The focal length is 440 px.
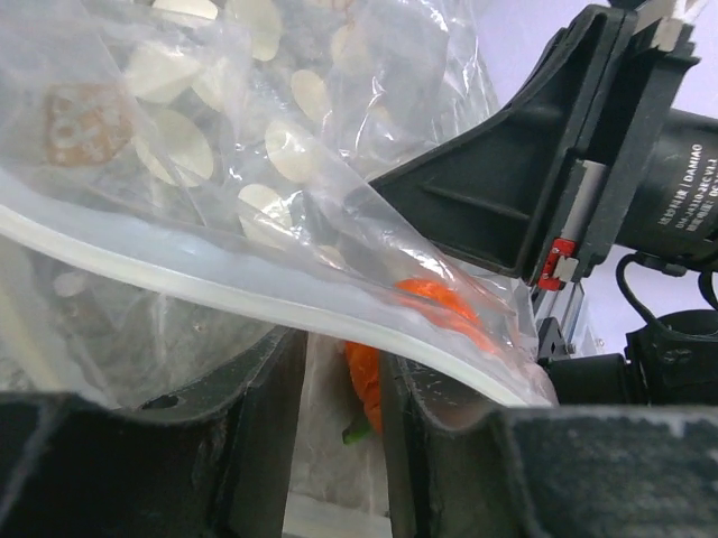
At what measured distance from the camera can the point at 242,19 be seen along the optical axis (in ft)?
0.63

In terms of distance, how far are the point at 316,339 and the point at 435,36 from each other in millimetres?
333

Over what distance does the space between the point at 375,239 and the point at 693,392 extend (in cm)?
21.8

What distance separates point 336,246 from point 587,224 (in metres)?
0.10

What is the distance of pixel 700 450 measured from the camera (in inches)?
1.29

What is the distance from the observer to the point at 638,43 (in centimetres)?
14.3

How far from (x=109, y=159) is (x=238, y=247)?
4.6 centimetres

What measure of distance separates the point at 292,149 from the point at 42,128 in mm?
97

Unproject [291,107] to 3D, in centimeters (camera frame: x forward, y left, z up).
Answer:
(20.5, 3.1, 7.7)

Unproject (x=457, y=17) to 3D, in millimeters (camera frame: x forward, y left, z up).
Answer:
(473, -108, 277)

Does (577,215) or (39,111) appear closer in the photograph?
(39,111)

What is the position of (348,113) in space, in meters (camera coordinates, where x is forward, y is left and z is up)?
(0.244, 0.005, 0.088)

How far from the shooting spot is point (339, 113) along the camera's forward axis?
0.778 feet

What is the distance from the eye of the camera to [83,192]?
124 mm

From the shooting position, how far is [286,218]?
0.598 ft

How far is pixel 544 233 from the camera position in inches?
6.38

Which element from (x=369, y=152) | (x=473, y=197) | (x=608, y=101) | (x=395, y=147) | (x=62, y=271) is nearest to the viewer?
(x=62, y=271)

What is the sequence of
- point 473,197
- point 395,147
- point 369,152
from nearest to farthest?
1. point 473,197
2. point 369,152
3. point 395,147

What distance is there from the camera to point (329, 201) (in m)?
0.20

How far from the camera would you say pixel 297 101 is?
21.1cm

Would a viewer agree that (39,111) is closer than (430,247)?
Yes

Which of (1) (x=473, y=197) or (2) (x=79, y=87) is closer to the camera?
(2) (x=79, y=87)

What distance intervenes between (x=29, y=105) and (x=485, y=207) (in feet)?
0.50
